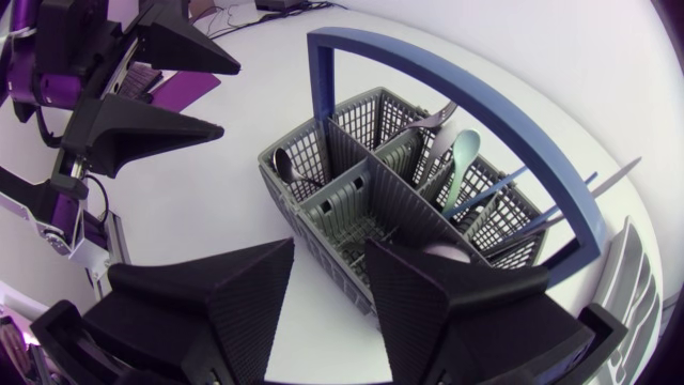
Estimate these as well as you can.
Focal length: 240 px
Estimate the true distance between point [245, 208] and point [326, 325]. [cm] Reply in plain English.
They're about 18.2 cm apart.
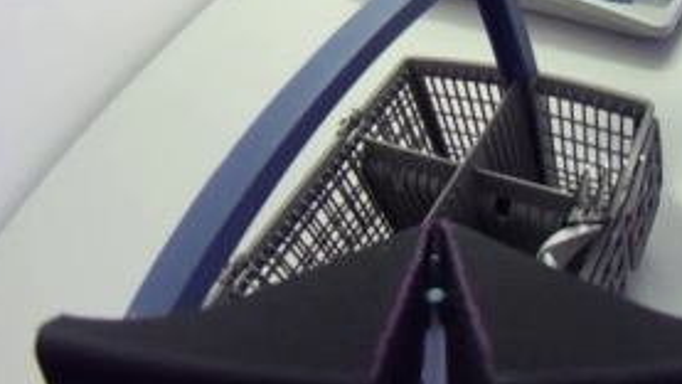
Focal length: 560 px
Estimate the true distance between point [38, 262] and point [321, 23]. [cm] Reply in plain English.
They're about 41.0 cm apart.
